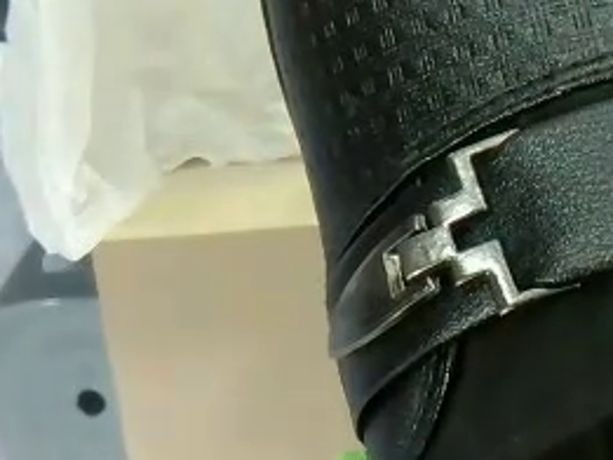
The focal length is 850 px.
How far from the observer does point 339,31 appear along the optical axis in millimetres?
112

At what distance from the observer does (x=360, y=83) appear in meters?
0.110

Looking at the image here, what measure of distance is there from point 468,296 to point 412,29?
0.034 metres

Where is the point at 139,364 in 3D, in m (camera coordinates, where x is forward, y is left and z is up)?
(0.413, 0.083, -0.067)

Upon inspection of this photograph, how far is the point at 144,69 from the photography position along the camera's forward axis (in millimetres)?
312

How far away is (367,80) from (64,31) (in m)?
0.189

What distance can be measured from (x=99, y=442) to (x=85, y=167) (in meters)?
0.756

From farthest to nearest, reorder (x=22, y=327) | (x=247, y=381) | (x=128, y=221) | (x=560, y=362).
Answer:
1. (x=22, y=327)
2. (x=247, y=381)
3. (x=128, y=221)
4. (x=560, y=362)

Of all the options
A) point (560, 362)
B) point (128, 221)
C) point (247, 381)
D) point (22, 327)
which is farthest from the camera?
point (22, 327)

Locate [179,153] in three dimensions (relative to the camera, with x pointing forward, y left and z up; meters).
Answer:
(0.331, 0.050, 0.030)

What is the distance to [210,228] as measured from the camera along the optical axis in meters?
0.276

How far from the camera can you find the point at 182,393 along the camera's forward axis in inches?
16.37

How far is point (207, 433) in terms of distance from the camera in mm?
422

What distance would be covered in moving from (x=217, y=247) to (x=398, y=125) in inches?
11.66

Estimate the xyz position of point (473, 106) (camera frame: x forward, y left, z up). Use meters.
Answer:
(0.099, -0.020, 0.015)

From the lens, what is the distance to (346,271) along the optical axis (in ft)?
0.371

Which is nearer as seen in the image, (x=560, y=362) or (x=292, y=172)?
(x=560, y=362)

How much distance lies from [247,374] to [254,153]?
126mm

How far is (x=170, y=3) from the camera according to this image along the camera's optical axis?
30.0 cm

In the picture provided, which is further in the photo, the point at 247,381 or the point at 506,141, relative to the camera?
the point at 247,381

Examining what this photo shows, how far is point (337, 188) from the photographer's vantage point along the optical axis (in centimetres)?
11.5
